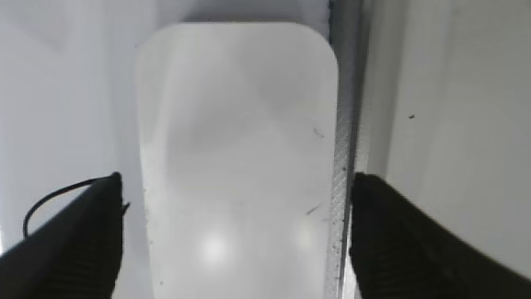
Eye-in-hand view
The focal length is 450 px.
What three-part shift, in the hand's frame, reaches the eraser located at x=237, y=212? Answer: right by 0.001 m, down by 0.020 m and forward by 0.023 m
